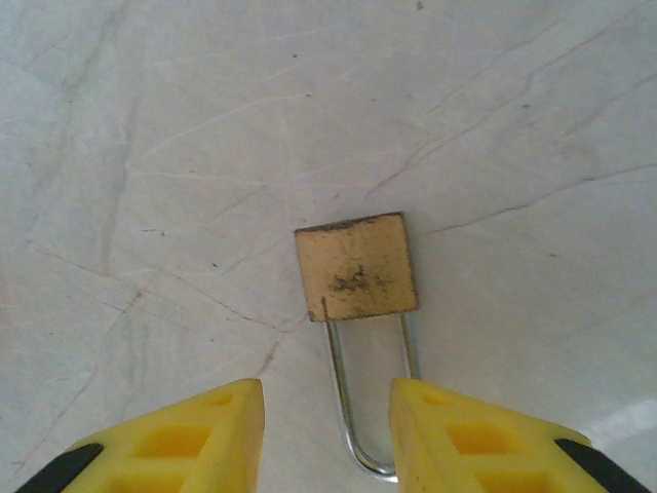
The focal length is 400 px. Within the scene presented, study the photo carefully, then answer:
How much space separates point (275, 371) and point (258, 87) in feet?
0.291

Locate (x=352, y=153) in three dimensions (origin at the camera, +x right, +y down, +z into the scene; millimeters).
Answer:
(9, -27, 116)

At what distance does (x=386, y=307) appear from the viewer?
0.333 ft

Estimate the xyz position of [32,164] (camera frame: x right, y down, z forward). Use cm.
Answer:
(-11.5, -3.3, 15.8)

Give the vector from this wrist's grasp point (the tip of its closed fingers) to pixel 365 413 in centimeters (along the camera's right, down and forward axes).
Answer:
(1.2, 1.3, 2.5)

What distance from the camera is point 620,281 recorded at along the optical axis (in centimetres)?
9.6

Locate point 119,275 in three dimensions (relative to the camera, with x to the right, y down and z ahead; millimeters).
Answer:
(-74, 10, 146)

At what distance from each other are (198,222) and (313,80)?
0.191 ft

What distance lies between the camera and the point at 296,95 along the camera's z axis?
121mm

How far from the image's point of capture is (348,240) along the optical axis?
0.337 ft

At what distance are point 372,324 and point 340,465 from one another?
45 mm

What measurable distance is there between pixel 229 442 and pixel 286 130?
0.291ft

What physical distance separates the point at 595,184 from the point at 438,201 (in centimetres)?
3.7

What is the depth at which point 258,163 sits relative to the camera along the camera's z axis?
12.6cm

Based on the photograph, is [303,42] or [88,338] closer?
[303,42]

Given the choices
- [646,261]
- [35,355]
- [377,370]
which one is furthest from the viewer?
[35,355]

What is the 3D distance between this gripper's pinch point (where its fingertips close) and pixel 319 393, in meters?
0.031

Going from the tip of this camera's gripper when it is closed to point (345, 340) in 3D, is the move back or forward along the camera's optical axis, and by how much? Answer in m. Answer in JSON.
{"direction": "forward", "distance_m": 0.026}

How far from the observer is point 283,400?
0.414 feet

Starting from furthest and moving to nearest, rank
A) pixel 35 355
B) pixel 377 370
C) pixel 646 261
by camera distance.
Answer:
pixel 35 355 → pixel 377 370 → pixel 646 261

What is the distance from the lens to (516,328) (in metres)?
0.104

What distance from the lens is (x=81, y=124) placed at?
14.9 centimetres

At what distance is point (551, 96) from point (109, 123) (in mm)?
142

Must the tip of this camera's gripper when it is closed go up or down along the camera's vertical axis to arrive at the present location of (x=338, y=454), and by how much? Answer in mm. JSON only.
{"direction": "down", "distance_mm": 27}

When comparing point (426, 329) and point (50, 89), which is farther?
point (50, 89)

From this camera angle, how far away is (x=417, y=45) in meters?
0.109
